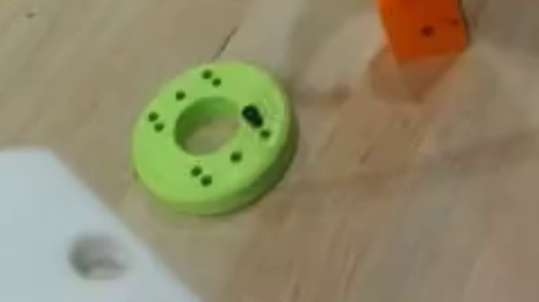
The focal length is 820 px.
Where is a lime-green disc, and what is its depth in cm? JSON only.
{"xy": [228, 95], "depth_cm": 44.4}
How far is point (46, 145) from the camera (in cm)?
49.9
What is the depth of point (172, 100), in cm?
45.6
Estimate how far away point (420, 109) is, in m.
0.418
